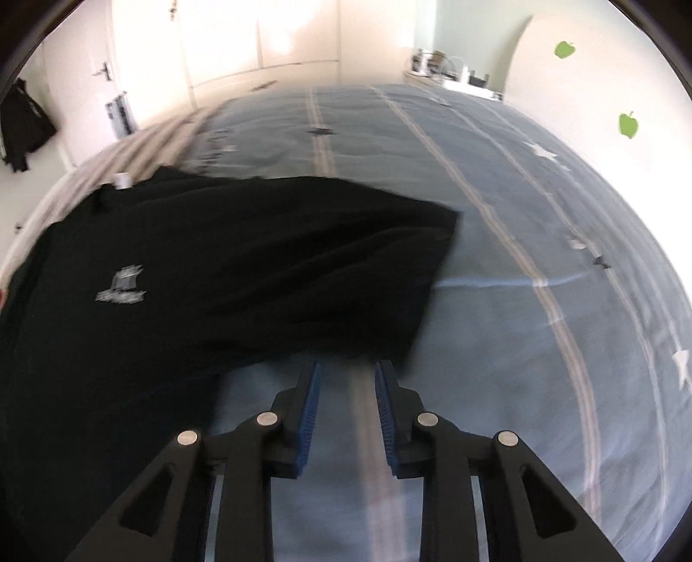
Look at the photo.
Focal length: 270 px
Range to pixel (325, 345)?
A) 176mm B) 111mm
A)
how much deeper in the frame is pixel (418, 153) than pixel (308, 505)
A) 26mm B) 54mm C) 228mm D) 111mm
C)
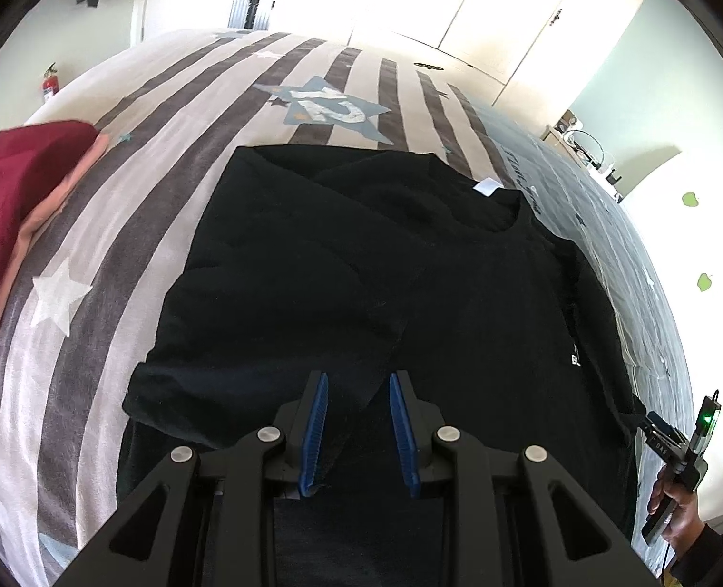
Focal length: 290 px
Range to pixel (423, 327)?
A) 202mm B) 298mm
A)
how much deeper in the frame is pixel (339, 139) than pixel (434, 356)
A) 421mm B) 117mm C) 222mm D) 62mm
B)
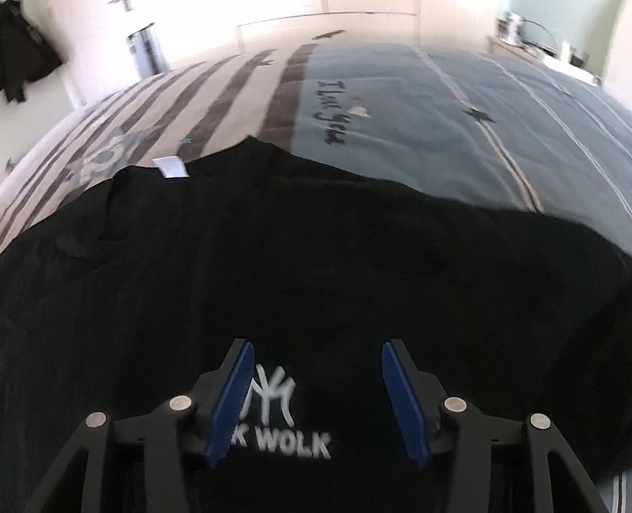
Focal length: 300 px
Range to pixel (204, 269)?
A) 181mm B) 279mm
A)
how much deeper in the frame is pixel (111, 109) than pixel (325, 232)
A) 342mm B) 213mm C) 133mm
A)
